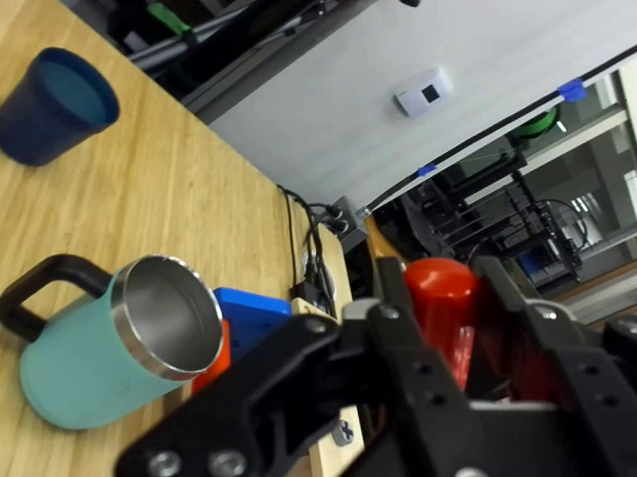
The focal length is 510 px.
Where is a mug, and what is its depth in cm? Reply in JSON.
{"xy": [130, 340], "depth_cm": 30.8}
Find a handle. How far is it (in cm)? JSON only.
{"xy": [62, 267], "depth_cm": 32.4}
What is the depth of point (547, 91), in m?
1.277
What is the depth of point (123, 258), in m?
0.484
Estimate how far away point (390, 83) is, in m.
1.216
